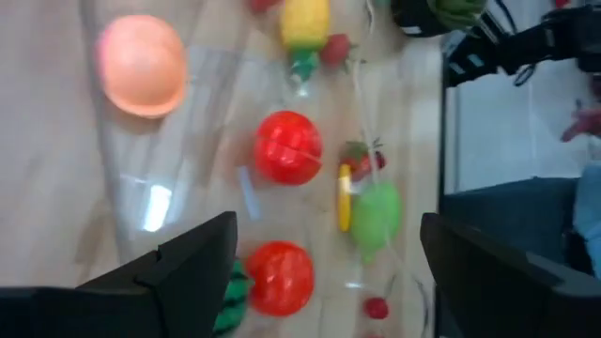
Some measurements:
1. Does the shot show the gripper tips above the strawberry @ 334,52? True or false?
False.
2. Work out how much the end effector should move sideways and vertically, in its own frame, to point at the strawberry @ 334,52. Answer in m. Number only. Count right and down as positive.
(0.022, -0.065)
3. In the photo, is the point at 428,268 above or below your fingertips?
Below.
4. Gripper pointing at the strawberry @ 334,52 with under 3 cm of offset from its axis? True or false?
False.
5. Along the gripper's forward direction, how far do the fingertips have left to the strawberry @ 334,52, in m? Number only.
0.241
